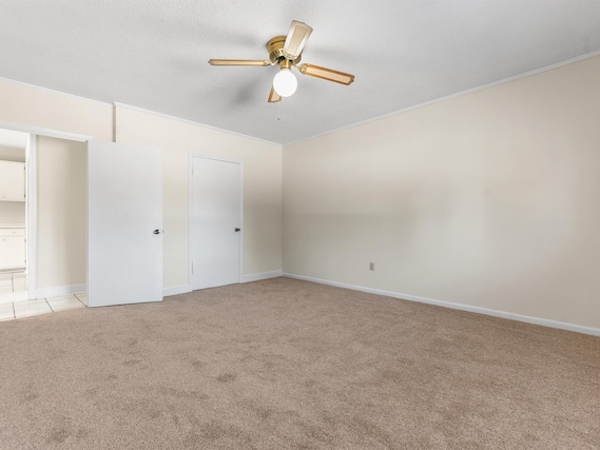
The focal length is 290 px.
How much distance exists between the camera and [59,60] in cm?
283

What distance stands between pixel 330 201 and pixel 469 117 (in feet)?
7.58

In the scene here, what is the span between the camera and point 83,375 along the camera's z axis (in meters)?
2.05

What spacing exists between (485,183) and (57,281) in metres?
5.97

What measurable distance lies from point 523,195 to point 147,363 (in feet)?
12.6

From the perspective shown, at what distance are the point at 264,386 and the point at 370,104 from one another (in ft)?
11.4

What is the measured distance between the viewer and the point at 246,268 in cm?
530

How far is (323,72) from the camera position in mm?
2456

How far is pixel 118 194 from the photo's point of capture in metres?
3.80

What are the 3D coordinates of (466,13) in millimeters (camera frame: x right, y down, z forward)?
(1220, -1552, 2133)

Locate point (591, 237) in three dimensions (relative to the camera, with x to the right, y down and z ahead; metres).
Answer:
(2.72, 0.12, 2.70)

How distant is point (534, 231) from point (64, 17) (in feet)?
14.9

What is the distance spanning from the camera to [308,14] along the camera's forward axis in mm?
2167

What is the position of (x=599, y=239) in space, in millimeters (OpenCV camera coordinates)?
(2762, 136, 2666)

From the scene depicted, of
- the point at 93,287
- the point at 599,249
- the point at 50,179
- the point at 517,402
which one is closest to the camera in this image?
the point at 517,402

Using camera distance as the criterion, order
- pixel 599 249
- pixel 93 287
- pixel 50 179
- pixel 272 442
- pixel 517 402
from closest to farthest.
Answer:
pixel 272 442 → pixel 517 402 → pixel 599 249 → pixel 93 287 → pixel 50 179

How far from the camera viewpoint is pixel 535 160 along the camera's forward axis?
118 inches

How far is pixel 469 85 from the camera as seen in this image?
3.32 meters

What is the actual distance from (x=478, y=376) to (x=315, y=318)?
1.62 meters

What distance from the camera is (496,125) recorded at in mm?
3254

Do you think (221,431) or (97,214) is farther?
(97,214)

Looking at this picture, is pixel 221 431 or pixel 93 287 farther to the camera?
pixel 93 287

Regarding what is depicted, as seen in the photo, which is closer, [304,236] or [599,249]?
[599,249]
